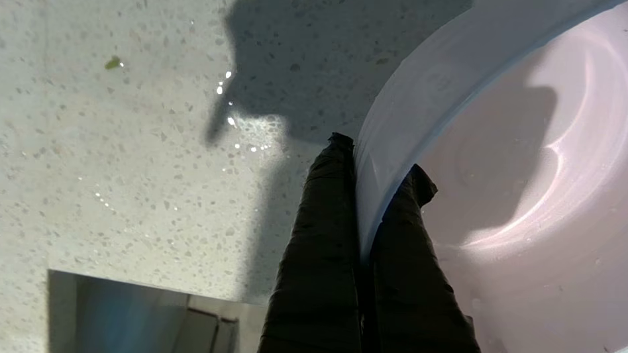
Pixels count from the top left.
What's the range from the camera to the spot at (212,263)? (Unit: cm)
26.7
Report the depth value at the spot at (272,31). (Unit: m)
0.220
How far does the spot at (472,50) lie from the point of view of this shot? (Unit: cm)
9.7
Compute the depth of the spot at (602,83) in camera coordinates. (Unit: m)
0.143
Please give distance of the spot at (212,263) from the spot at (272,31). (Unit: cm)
14.2
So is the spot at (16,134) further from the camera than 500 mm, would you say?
No.
